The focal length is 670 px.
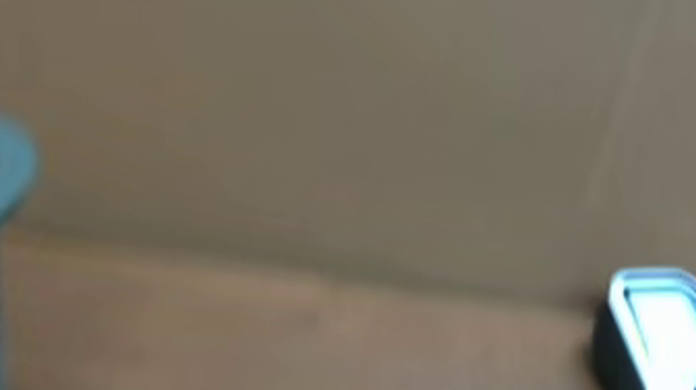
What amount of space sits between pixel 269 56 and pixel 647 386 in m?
0.417

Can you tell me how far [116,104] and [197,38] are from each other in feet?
0.379

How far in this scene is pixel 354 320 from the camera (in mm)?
655

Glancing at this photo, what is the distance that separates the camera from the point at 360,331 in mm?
642

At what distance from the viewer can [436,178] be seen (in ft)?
2.125

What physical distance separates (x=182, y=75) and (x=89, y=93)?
10.3cm

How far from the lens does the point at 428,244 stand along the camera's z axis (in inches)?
27.09

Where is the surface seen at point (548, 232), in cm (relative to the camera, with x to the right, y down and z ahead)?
(19.4, 3.6, 66.3)

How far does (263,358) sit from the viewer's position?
59.9 centimetres

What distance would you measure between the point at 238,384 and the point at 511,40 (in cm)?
37.3

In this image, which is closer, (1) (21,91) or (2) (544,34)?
(2) (544,34)

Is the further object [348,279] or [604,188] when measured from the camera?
[348,279]

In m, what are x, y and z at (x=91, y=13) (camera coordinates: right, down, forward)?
(-0.238, -0.169, 0.609)

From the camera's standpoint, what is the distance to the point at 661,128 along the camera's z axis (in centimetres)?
59.5

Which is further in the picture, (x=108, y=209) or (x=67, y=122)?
(x=108, y=209)

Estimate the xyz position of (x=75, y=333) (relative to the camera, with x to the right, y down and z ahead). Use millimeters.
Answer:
(-247, 125, 599)

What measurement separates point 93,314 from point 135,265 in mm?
82

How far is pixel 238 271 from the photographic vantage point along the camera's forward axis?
2.294 ft

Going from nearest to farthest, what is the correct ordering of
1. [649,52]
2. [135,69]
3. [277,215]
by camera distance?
[649,52] → [135,69] → [277,215]

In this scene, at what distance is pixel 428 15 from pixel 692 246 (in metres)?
0.340

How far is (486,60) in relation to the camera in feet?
1.913

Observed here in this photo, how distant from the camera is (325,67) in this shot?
0.605 m

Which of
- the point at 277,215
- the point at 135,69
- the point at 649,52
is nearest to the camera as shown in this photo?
the point at 649,52
